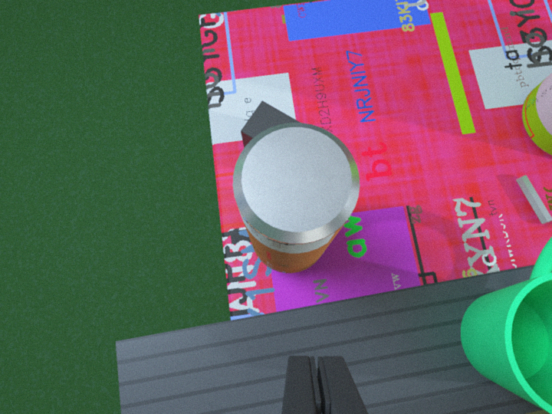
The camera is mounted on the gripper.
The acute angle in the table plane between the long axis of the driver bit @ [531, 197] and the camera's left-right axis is 67 deg.
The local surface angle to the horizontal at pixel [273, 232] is 45 deg.
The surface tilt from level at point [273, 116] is 0 deg.
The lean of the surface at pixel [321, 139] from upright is 89 deg.
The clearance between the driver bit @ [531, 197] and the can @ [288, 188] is 15 centimeters.
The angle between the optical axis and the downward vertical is 14 deg.
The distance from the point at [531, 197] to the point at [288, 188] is 22 centimeters.
